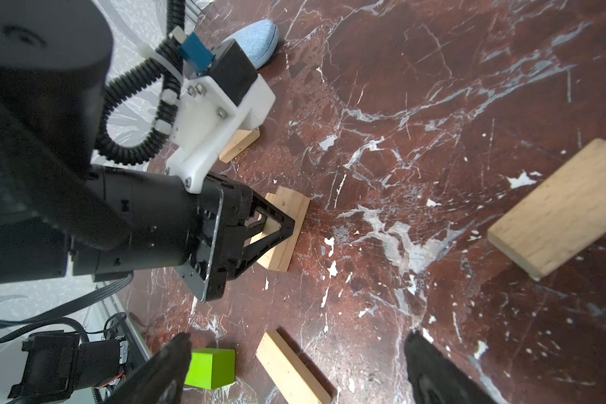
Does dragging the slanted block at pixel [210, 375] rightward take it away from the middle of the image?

no

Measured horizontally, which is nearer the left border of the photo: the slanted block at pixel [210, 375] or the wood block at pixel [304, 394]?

the slanted block

